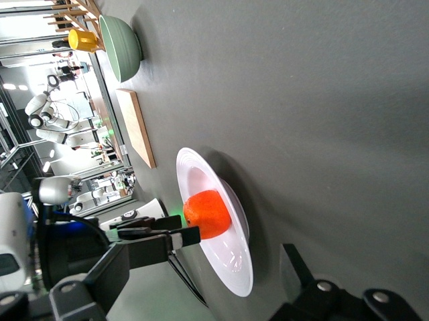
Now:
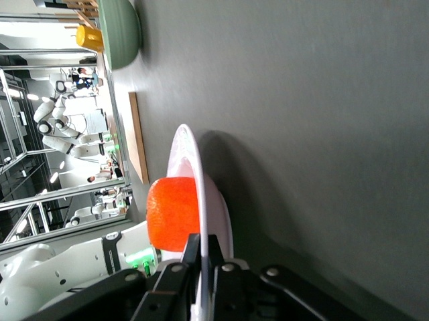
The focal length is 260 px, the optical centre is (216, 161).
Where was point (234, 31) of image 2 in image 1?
[220, 83]
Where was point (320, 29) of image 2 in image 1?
[261, 101]
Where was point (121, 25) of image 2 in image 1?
[127, 48]
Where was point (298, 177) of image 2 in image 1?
[259, 165]
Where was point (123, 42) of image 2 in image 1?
[129, 61]
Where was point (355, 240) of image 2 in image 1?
[283, 192]
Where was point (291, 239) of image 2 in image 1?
[260, 196]
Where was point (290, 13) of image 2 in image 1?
[248, 88]
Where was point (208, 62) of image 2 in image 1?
[204, 94]
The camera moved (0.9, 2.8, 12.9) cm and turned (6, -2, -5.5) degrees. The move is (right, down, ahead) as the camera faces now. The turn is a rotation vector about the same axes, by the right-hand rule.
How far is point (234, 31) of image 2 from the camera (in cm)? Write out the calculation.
Match in image 1: (220, 83)
Lens distortion: small
With the camera's turn undone = (220, 83) rotated by (-6, 2, 5.5) degrees = (235, 113)
Parallax in y = 113 - 31 = 82 px
Pixels from centre = 113 - 161 = -48 px
Depth = (focal length × move down - pixels from centre × move ahead) / parallax = (260 × 2.8 - (-48) × 12.9) / 82 = (728 - (-619.2)) / 82 = 1347.2 / 82 = 16.4 cm
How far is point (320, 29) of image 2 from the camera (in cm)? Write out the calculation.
Match in image 1: (261, 101)
Lens distortion: small
With the camera's turn undone = (261, 101) rotated by (-6, 2, 5.5) degrees = (274, 134)
Parallax in y = 134 - 29 = 105 px
Pixels from centre = 134 - 161 = -27 px
Depth = (focal length × move down - pixels from centre × move ahead) / parallax = (260 × 2.8 - (-27) × 12.9) / 105 = (728 - (-348.3)) / 105 = 1076.3 / 105 = 10.3 cm
